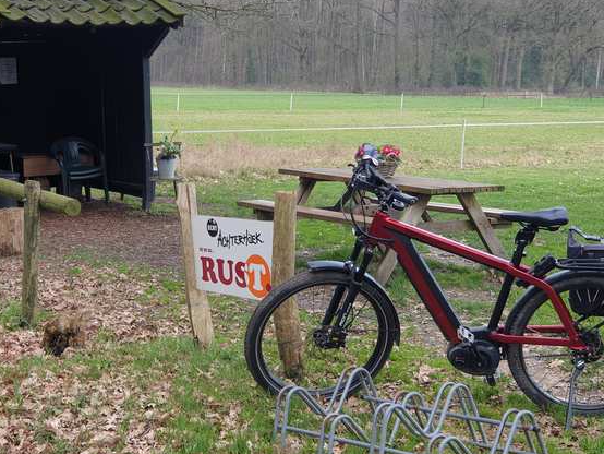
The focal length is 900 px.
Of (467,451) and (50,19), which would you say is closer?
(467,451)

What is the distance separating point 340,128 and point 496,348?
24351 millimetres

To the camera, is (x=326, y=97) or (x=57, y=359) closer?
(x=57, y=359)

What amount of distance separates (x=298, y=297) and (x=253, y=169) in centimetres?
1177

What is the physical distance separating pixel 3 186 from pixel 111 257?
2.08 meters

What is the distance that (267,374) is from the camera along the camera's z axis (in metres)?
4.87

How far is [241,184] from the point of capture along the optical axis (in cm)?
1500

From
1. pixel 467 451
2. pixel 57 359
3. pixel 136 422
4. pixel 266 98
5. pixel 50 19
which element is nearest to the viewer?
pixel 467 451

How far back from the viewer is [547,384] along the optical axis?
5.02 m

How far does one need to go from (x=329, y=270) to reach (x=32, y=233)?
8.67 feet

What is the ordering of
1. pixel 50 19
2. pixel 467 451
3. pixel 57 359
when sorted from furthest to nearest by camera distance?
pixel 50 19 > pixel 57 359 > pixel 467 451

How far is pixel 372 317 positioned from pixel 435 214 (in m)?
6.75

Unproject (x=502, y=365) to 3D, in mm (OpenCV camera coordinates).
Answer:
(1231, 850, 5644)

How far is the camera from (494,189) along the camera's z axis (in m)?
7.76

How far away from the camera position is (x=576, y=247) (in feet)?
15.3

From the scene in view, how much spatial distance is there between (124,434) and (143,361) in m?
0.99

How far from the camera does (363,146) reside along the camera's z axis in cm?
545

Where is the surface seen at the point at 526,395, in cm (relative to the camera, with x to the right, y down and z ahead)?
(120, 90, 493)

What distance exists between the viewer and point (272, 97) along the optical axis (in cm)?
6135

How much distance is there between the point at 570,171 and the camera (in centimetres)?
1769

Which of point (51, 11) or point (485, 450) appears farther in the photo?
point (51, 11)

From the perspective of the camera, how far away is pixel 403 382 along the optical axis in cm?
528

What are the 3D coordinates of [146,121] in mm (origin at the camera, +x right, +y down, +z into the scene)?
(-2027, -1373, 11690)
